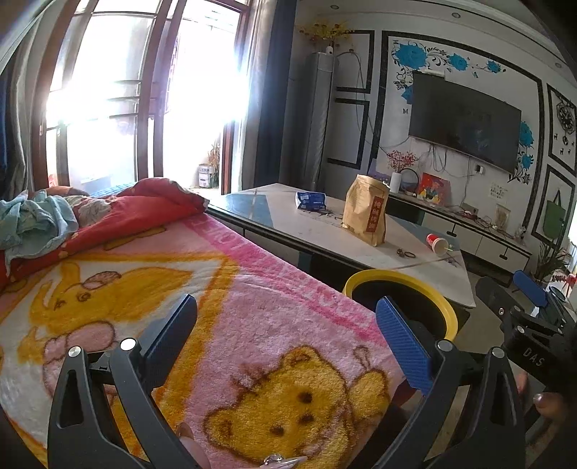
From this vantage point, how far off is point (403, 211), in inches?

About 70.6 inches from the camera.

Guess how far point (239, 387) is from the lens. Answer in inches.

I'd say 7.3 inches.

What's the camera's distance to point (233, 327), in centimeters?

It's 25.9 centimeters away.

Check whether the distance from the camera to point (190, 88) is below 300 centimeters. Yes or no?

yes

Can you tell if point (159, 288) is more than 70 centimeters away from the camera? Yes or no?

no

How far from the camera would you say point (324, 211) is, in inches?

Somewhere near 44.9 inches.

